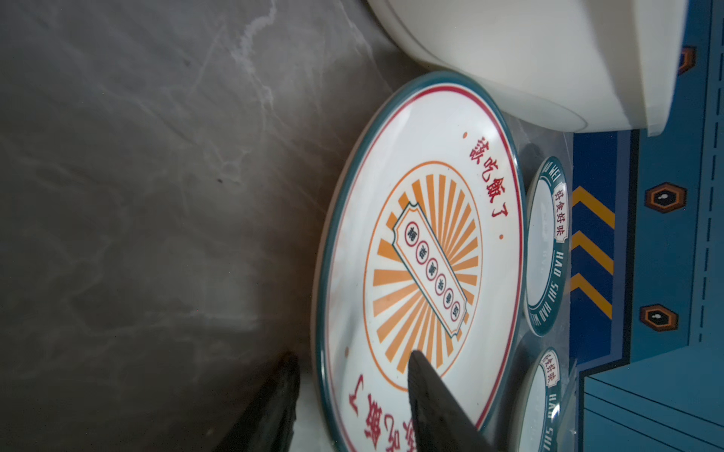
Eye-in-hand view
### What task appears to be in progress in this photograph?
Gripping a plate by its edge

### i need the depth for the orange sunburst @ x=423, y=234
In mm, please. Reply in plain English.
Close to 142 millimeters.

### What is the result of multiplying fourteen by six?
Fourteen multiplied by six equals eighty-four.

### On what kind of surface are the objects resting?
A grey, marble-patterned surface

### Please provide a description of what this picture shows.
A dark two-fingered gripper is positioned at the edge of a white plate decorated with an orange sunburst and red Chinese characters, with other white and teal-rimmed dishes nearby on a grey marbled surface.

